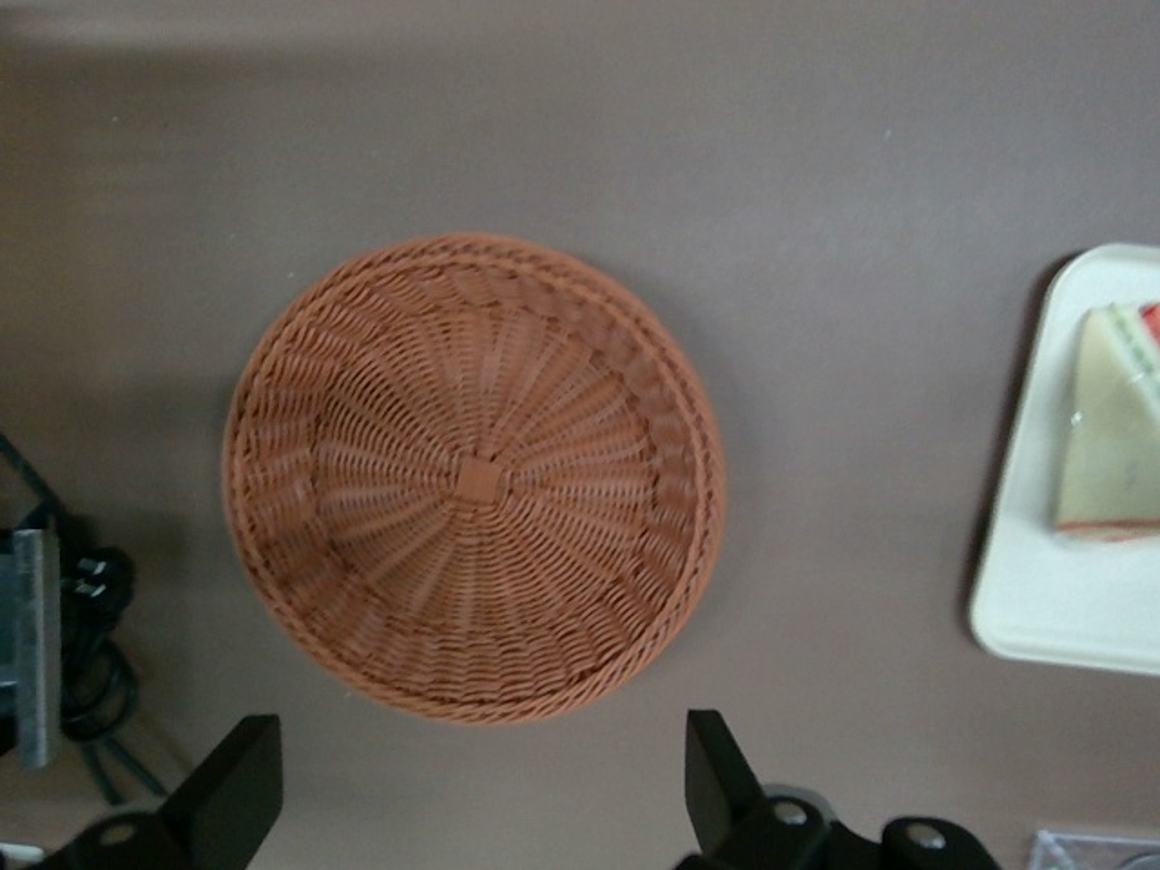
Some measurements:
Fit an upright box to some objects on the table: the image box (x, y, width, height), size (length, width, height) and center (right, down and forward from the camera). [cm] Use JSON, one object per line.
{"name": "brown wicker basket", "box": [223, 236, 502, 485], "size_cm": [28.2, 27.9, 5.8], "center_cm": [-6.2, 3.2, 43.3]}

